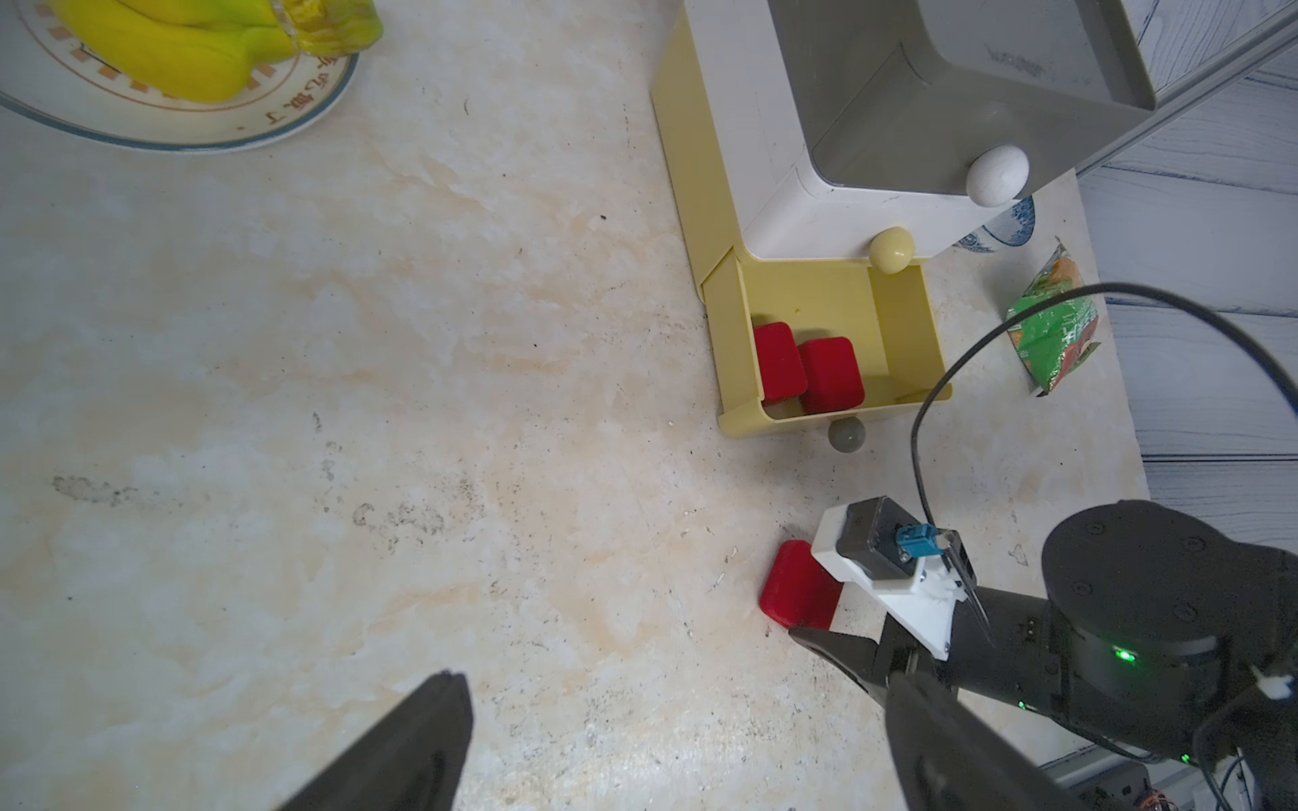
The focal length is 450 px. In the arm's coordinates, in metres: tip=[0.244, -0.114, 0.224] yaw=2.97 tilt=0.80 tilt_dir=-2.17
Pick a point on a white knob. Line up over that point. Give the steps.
White knob: pixel (998, 173)
Spot straight below the gripper: (529, 592)
Error right in the image ≈ 0.206 m
Error up in the image ≈ 0.208 m
Image right, in the arm's axes = (cos(yaw), sin(yaw)) = (cos(2.97), sin(2.97)) = (-0.985, 0.171)
Image up, in the arm's axes = (-sin(yaw), cos(yaw)) = (-0.171, -0.985)
Move = error right · image right + error up · image up = 0.206 · (-0.985, 0.171) + 0.208 · (-0.171, -0.985) = (-0.238, -0.170) m
New position = tip + move = (0.244, -0.114) + (-0.238, -0.170) = (0.006, -0.284) m
Distance to move = √((-0.238)² + (-0.170)²) = 0.292 m
Lined up to begin with (within 0.02 m)? 0.292 ≥ 0.02, so no
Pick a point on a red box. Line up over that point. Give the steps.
Red box: pixel (835, 390)
Spot straight below the gripper: (529, 592)
Error right in the image ≈ 0.224 m
Error up in the image ≈ 0.139 m
Image right, in the arm's axes = (cos(yaw), sin(yaw)) = (cos(2.97), sin(2.97)) = (-0.985, 0.171)
Image up, in the arm's axes = (-sin(yaw), cos(yaw)) = (-0.171, -0.985)
Move = error right · image right + error up · image up = 0.224 · (-0.985, 0.171) + 0.139 · (-0.171, -0.985) = (-0.244, -0.099) m
New position = tip + move = (0.244, -0.114) + (-0.244, -0.099) = (0.000, -0.213) m
Distance to move = √((-0.244)² + (-0.099)²) = 0.263 m
Lined up to begin with (within 0.02 m)? 0.263 ≥ 0.02, so no
